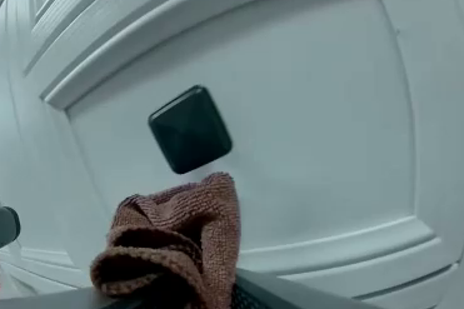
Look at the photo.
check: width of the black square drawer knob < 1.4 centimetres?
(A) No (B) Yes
(A) No
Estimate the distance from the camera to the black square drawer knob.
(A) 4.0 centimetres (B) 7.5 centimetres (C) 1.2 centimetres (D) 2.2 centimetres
(B) 7.5 centimetres
